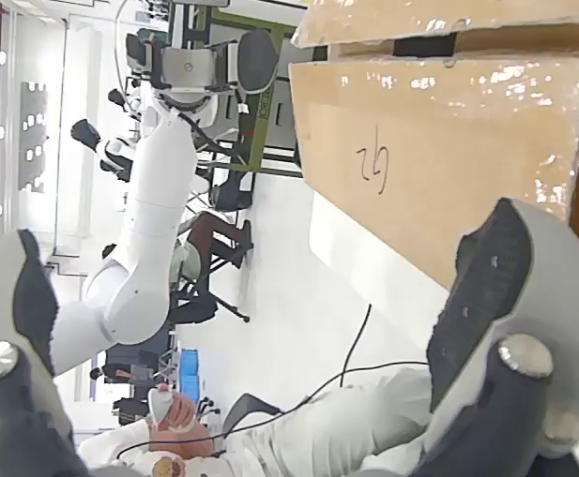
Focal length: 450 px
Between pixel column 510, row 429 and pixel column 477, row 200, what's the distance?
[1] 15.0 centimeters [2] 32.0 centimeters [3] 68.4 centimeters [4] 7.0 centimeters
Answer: [1]
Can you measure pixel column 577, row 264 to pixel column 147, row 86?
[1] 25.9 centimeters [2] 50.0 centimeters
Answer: [2]
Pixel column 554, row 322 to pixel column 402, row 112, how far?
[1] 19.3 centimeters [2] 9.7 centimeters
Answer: [1]
